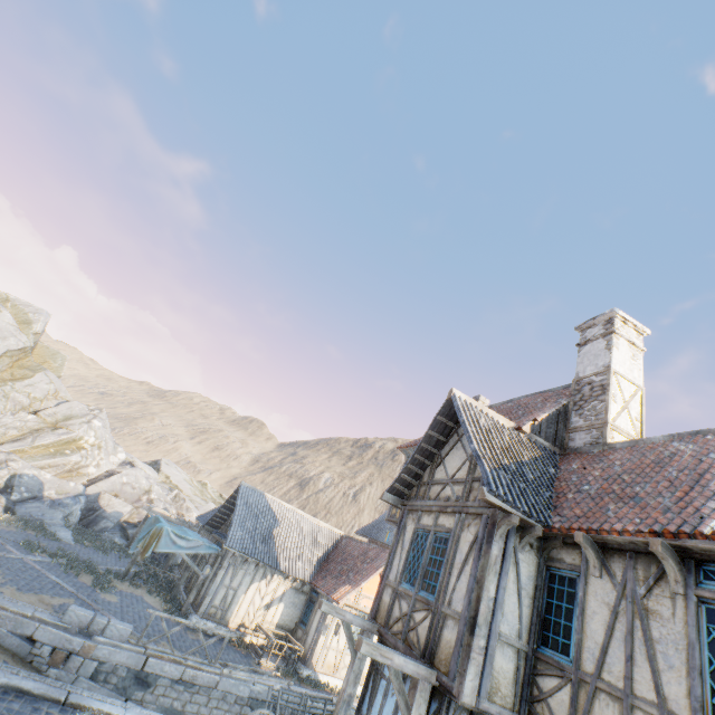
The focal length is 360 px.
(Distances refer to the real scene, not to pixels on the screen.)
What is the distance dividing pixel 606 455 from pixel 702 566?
4377mm

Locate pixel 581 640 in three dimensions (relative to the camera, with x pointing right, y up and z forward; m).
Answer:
(3.50, -4.42, 5.58)

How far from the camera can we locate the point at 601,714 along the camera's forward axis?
490 cm

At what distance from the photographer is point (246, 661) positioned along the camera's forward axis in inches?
599

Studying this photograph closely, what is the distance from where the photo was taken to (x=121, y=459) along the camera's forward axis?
29438 millimetres

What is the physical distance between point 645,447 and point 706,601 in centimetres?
443

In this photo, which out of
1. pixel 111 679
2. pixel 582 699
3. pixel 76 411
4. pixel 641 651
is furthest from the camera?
pixel 76 411

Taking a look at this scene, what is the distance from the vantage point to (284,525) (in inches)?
817

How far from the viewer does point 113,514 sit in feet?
85.5

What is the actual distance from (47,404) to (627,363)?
38667 mm

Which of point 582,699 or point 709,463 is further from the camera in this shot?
point 709,463

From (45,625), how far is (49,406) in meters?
24.9

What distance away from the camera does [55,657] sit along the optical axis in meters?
10.8

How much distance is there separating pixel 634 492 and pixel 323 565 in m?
18.3

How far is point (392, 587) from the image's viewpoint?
8.88 meters

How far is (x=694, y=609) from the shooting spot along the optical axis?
457cm

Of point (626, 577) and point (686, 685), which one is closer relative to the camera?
point (686, 685)

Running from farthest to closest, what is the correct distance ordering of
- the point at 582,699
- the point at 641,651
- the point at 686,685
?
the point at 582,699
the point at 641,651
the point at 686,685

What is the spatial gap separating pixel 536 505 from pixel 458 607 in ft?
7.92

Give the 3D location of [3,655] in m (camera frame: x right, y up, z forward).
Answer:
(-10.01, -8.43, 10.12)

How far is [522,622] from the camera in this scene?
6.29 m

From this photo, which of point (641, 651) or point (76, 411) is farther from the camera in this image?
point (76, 411)

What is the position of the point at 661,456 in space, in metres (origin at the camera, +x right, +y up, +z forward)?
(6.22, -2.02, 7.30)
